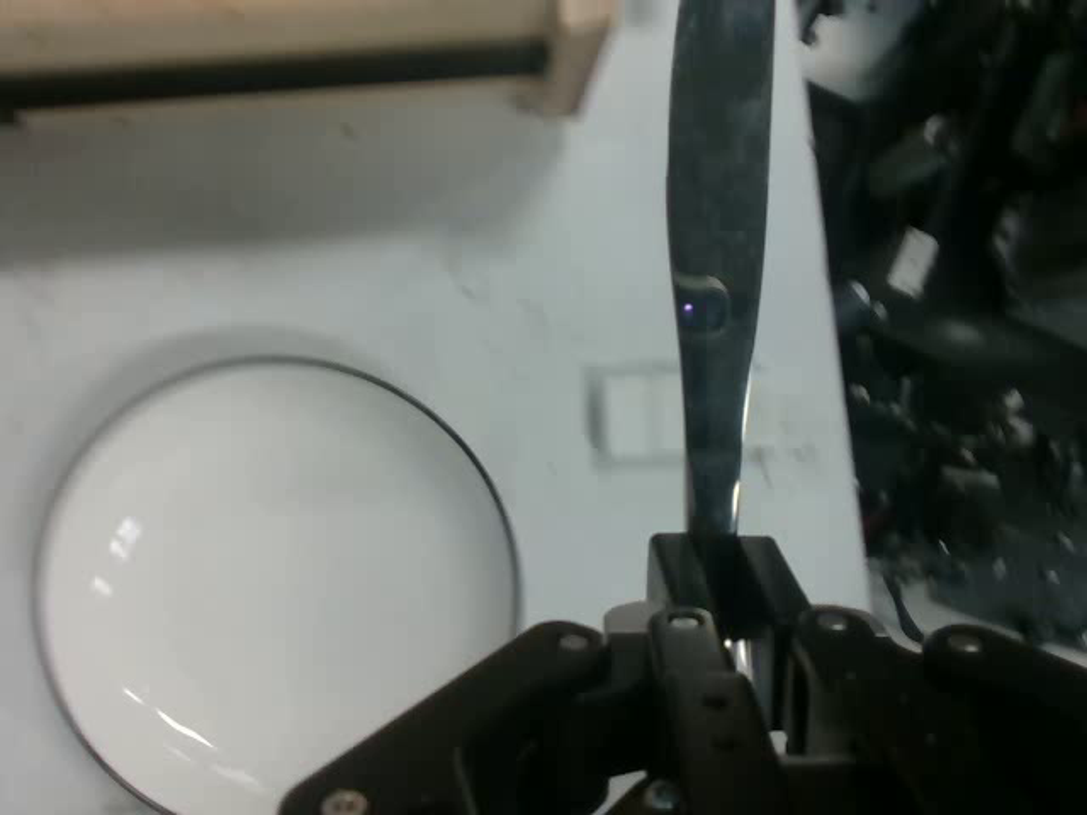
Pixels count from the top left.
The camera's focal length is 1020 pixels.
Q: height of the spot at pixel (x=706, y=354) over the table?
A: Around 24.5 centimetres
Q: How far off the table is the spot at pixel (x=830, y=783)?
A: Around 31.7 centimetres
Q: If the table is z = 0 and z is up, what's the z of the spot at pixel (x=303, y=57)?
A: Around 7.3 centimetres
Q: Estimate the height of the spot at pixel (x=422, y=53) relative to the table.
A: Around 7.2 centimetres
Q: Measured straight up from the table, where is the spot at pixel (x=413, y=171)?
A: Around 0.0 centimetres
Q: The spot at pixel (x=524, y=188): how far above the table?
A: Around 0.0 centimetres
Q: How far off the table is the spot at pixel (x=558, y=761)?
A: Around 29.1 centimetres
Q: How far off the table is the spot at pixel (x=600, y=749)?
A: Around 28.8 centimetres
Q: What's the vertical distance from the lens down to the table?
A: Around 42.0 centimetres
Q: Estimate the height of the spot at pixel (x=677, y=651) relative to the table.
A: Around 29.4 centimetres
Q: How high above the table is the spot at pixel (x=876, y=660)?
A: Around 29.8 centimetres
